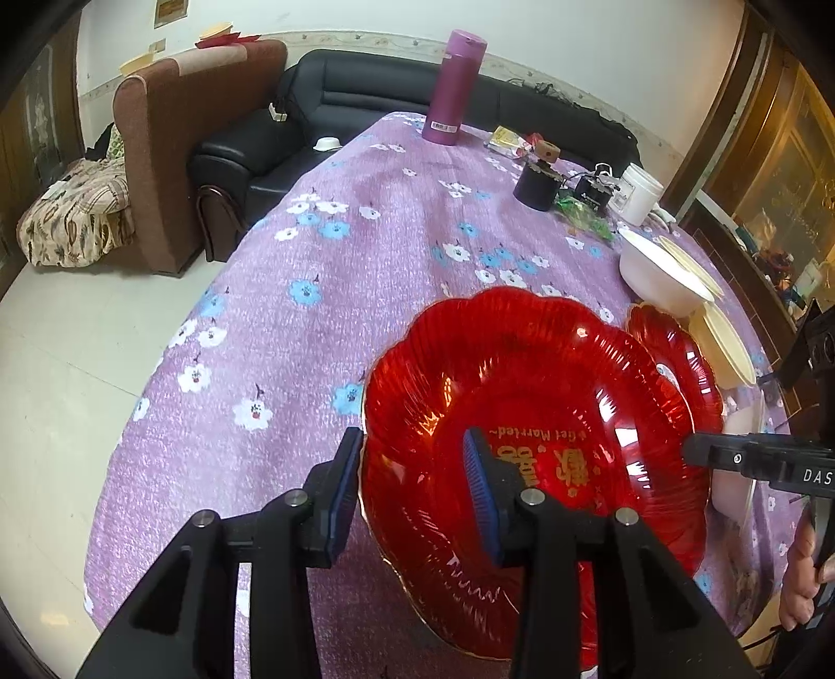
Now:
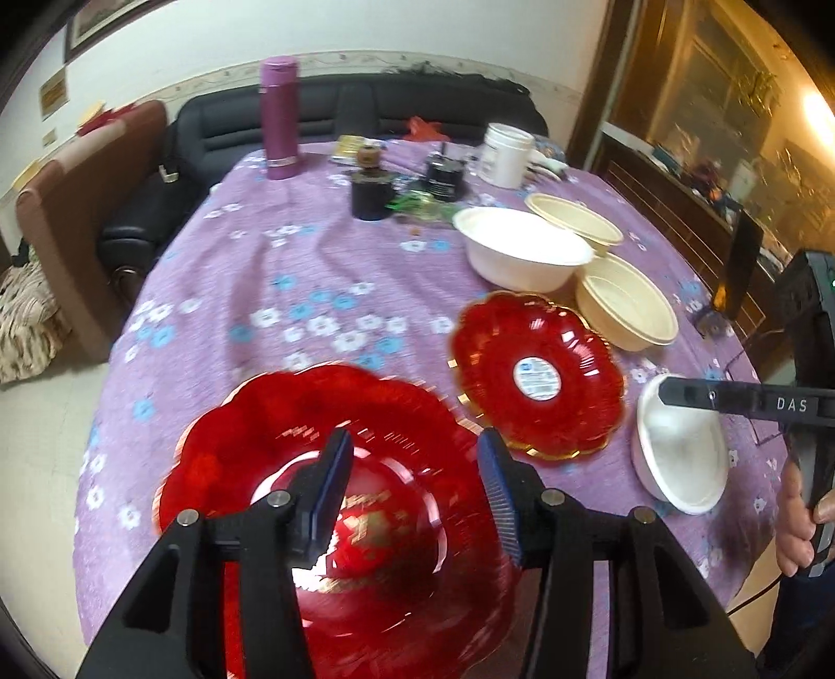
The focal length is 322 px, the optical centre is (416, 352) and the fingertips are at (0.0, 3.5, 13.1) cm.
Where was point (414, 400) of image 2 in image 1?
[627, 358]
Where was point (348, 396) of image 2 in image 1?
[577, 335]
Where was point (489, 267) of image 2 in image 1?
[644, 280]
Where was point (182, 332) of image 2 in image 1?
[361, 234]
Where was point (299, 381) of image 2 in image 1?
[538, 305]
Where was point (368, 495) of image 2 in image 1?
[572, 435]
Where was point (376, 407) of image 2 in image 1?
[594, 354]
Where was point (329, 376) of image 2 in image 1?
[565, 311]
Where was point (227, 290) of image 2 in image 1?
[420, 213]
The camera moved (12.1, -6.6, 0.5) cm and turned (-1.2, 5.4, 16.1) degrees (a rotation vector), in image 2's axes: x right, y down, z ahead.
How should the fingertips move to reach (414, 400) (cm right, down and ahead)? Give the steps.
Same point in image 1: (627, 358)
Lens distortion: too large to triangulate
Depth: about 18.5 cm
Right of the camera = (x - centre x) * depth / focal length = (414 - 416) * 18.5 / 322 = -0.1 cm
Down from the camera = (y - centre y) * depth / focal length = (400 - 352) * 18.5 / 322 = 2.8 cm
Offset = (right, down, depth) - fingertips = (-0.1, 2.8, 18.5) - (0.0, 3.5, 13.1) = (-0.1, -0.7, 5.4) cm
Between the fingers? no
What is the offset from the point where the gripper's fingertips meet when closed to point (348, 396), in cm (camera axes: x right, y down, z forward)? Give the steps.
Same point in image 1: (577, 335)
Lens distortion: too large to triangulate
Depth: about 18.9 cm
Right of the camera: about -4.1 cm
Down from the camera: about 2.7 cm
Offset = (right, down, depth) - fingertips = (-4.1, 2.7, 18.9) - (0.0, 3.5, 13.1) = (-4.1, -0.8, 5.8) cm
Between the fingers? no
